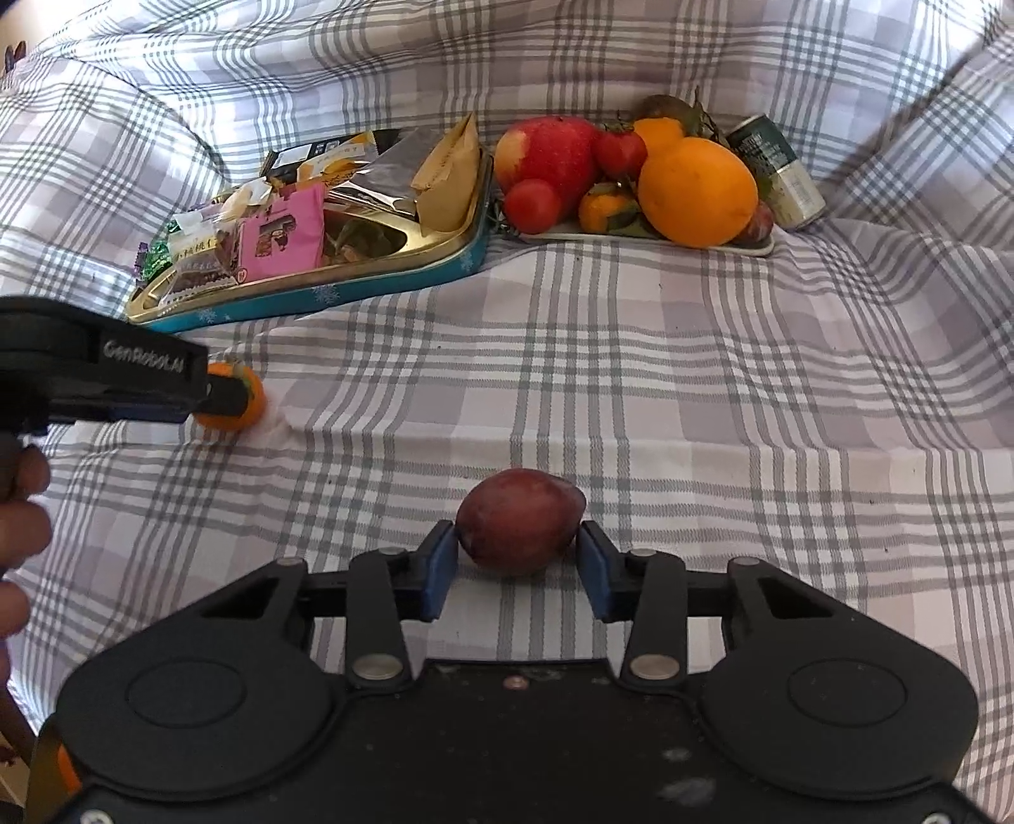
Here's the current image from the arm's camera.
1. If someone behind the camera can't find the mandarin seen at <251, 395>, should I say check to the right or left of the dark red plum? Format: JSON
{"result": "left"}
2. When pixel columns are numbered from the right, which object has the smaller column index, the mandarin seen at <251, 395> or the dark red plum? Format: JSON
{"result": "the dark red plum"}
